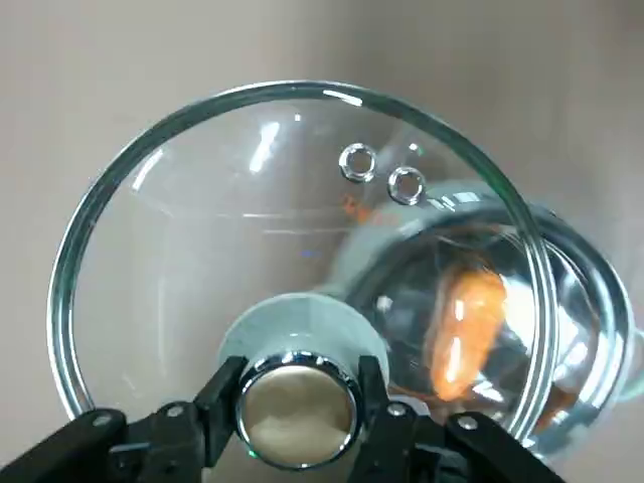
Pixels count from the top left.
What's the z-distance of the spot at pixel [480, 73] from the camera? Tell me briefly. 39.8 centimetres from the camera.
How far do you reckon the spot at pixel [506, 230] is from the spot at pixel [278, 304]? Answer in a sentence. It comes to 13.1 centimetres.
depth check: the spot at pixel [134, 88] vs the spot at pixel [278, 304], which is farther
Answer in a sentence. My answer is the spot at pixel [134, 88].
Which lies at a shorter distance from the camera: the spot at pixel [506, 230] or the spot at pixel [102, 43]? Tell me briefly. The spot at pixel [506, 230].
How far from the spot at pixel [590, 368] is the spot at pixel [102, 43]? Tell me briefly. roughly 57.2 centimetres
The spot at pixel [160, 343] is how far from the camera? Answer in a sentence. I'd say 35.9 centimetres.
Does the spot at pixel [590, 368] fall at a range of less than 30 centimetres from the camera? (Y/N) N
